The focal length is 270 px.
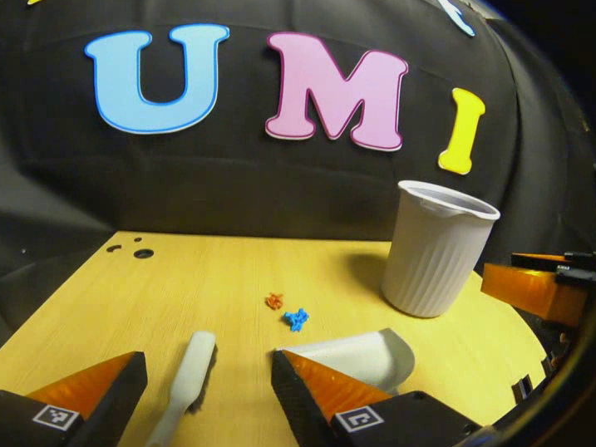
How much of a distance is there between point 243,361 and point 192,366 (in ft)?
0.312

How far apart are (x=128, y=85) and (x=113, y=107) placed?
0.228ft

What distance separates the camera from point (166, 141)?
525mm

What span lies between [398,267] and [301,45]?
0.548 meters

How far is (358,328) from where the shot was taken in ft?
1.409

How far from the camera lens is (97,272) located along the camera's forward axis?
43.8 cm

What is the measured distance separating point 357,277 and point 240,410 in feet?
1.336

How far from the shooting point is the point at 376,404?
8.1 centimetres

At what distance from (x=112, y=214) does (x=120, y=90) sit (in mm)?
376

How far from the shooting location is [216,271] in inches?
21.01

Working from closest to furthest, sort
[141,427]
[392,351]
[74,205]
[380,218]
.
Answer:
[141,427] → [392,351] → [74,205] → [380,218]

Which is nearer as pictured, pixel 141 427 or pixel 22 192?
pixel 141 427

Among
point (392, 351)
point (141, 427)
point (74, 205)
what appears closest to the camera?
point (141, 427)

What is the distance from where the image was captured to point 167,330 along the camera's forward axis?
35.0 centimetres

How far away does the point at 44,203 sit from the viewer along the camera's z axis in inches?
17.92

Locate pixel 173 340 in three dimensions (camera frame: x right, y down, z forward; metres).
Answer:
(-0.177, 0.204, 0.334)

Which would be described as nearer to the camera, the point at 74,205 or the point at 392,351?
the point at 392,351

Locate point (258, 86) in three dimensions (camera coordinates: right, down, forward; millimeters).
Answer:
(-61, -337, 508)

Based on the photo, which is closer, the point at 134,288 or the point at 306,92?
the point at 134,288

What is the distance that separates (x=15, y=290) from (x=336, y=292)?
0.813 m

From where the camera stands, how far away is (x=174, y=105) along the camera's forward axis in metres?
0.478

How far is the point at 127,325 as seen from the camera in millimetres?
332

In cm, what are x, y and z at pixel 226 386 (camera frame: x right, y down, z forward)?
(-7.4, 24.2, 27.9)
